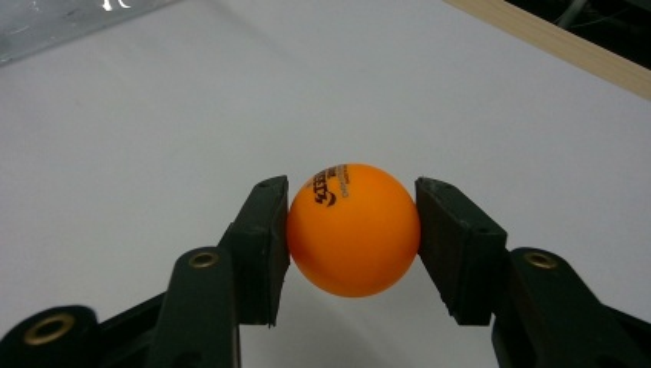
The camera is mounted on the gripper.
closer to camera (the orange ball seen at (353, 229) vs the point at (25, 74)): The orange ball seen at (353, 229).
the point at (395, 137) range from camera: 214 mm.
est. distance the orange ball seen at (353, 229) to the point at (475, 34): 276 mm.
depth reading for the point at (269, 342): 143 mm.
